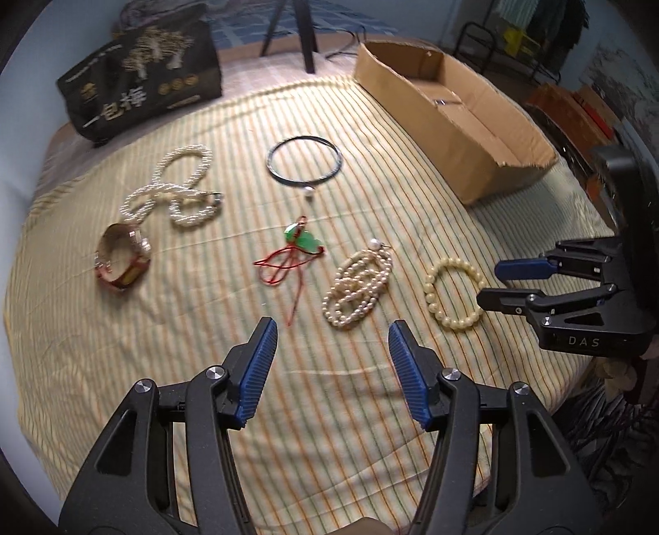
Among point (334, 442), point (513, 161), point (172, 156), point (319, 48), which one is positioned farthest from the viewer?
point (319, 48)

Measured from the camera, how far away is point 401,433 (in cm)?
13.9

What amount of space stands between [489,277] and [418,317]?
83 millimetres

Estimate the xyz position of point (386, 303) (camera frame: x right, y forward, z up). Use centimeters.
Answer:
(4.0, 17.7, -3.1)

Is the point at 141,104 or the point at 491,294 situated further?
the point at 141,104

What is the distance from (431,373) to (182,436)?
0.561 ft

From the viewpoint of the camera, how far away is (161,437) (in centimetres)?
4.8

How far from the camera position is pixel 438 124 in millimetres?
193

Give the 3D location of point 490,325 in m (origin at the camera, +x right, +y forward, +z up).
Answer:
(0.132, 0.174, -0.054)

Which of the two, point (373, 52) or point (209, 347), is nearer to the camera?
point (209, 347)

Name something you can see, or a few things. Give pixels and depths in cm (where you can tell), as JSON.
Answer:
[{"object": "striped yellow cloth", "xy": [164, 350], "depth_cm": 14.8}, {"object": "black printed bag", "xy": [139, 82]}, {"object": "brown watch", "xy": [123, 259], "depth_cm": 16.9}, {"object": "white pearl rope", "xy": [178, 189]}, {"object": "cream bead bracelet", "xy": [452, 292]}, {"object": "bundled pearl strand", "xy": [358, 284]}]

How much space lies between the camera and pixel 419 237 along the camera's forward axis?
200 millimetres

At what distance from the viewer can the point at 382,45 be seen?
25.9 centimetres

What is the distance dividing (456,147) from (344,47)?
38.4cm

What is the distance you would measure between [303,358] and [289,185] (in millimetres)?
140

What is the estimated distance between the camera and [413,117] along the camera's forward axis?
224 millimetres

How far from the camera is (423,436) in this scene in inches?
5.46

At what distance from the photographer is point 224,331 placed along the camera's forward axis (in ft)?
0.523
